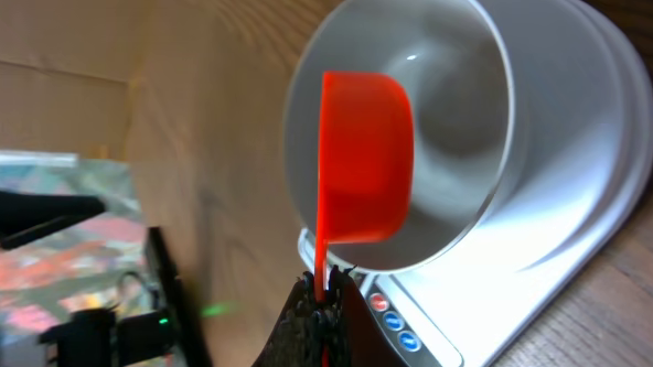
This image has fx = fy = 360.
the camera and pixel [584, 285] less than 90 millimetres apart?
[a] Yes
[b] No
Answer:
[b]
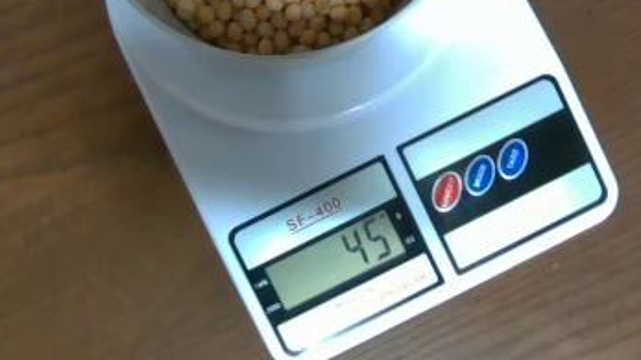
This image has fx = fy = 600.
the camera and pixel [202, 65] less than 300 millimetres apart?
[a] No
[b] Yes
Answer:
[b]
